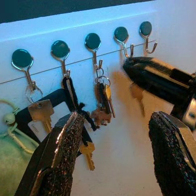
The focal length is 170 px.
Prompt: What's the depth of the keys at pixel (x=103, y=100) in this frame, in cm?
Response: 22.3 centimetres

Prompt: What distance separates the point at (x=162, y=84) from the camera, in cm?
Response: 18.4 centimetres

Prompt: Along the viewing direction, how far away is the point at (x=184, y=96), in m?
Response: 0.173 metres

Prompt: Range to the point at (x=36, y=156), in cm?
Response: 7.3 centimetres

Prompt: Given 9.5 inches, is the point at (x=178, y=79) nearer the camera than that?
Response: yes

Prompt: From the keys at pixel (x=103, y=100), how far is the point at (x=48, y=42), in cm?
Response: 9.7 centimetres

